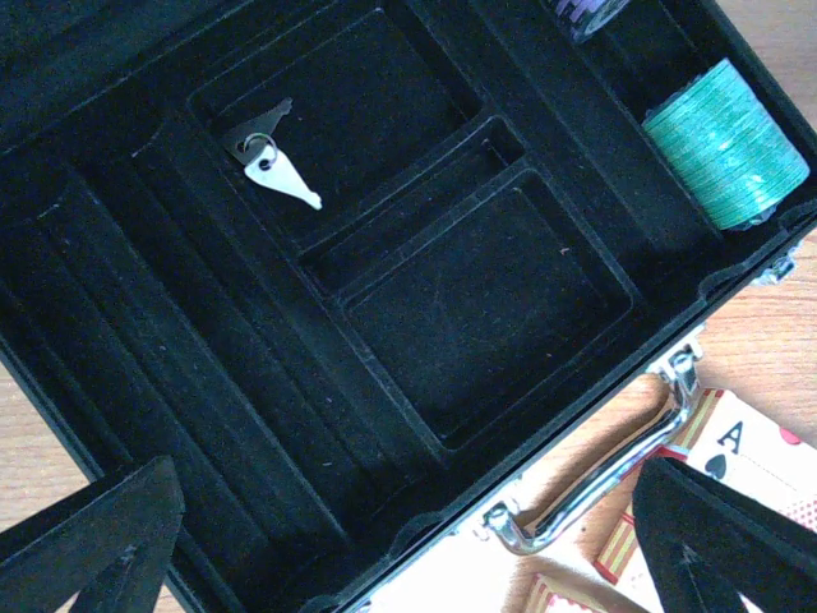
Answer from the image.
1. Knock the silver handle at (613, 476) into the ace at (753, 457): which way does the ace at (753, 457) go on camera, right or left?
right
2. To widen the gap between the white tag at (271, 165) and the silver handle at (613, 476), which way in the picture should the white tag at (271, 165) be slid, left or right?
left
3. Would the ace at (753, 457) get closer to the centre if the camera's view shifted left?
no
4. Treating the image as a 2D array with row 0 at the bottom, is the white tag at (271, 165) in a higher-numbered row than the ace at (753, 457)?
yes
5. After a vertical cut through the gripper's center, which piece, left or right, should I keep to get rid of the white tag at (271, 165)?
right
